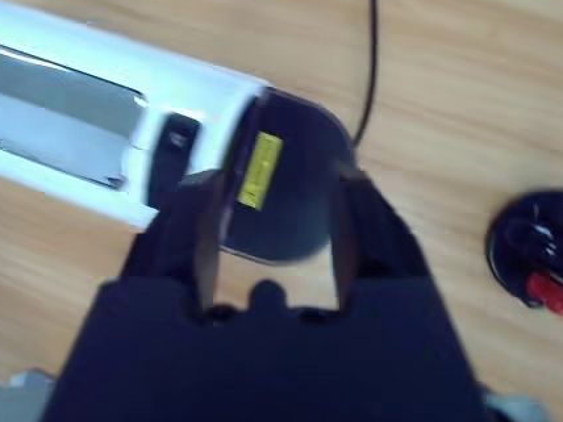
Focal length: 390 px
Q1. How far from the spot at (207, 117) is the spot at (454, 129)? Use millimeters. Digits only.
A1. 284

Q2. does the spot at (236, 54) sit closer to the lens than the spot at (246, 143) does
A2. no

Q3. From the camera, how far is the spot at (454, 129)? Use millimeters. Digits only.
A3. 380

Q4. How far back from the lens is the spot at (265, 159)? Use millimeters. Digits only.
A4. 235

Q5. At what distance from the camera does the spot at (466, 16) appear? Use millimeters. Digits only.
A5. 362

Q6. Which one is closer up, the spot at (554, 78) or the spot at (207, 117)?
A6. spot at (207, 117)

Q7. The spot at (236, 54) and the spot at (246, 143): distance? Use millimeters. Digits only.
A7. 197

